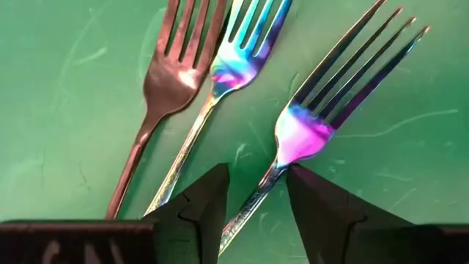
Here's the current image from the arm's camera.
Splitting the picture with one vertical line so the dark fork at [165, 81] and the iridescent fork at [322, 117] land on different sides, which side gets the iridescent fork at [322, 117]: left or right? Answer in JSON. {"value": "right"}
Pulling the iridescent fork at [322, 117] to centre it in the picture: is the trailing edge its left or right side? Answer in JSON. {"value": "right"}
